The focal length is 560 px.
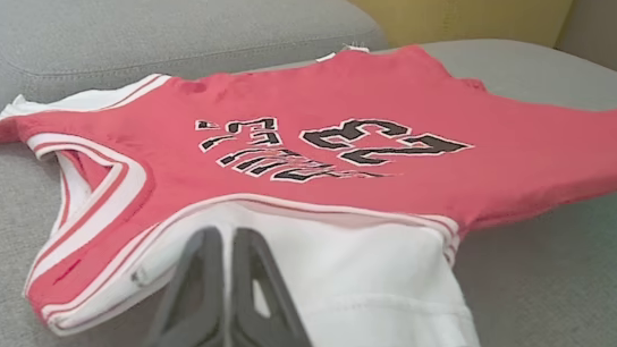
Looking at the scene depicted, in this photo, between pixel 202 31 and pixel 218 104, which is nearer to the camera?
pixel 218 104

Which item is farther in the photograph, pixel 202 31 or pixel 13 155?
pixel 202 31

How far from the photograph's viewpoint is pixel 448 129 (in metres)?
0.402

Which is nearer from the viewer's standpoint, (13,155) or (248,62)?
(13,155)

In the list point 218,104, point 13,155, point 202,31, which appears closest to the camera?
point 13,155

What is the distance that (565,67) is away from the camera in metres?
0.660

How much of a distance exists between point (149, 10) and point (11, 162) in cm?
40.8

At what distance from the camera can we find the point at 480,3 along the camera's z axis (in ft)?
2.793

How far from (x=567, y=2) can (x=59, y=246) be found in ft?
3.108

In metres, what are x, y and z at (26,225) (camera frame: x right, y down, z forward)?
(-0.156, 0.029, 0.290)

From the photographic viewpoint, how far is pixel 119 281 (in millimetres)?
171

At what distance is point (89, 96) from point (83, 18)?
0.291 m

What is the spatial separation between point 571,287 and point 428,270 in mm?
189

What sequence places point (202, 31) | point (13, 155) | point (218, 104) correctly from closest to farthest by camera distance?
point (13, 155)
point (218, 104)
point (202, 31)

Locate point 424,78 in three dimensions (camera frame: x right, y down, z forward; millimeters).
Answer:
(98, -81, 504)

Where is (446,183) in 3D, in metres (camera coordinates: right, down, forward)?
(0.070, 0.005, 0.301)

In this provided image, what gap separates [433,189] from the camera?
289 millimetres

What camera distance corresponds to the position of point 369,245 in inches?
7.11

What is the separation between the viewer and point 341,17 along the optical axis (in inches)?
32.62

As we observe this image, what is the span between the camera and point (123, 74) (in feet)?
2.029

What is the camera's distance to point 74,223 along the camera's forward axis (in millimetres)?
253

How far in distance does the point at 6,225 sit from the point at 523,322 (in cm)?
28.1

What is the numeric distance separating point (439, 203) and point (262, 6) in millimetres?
574
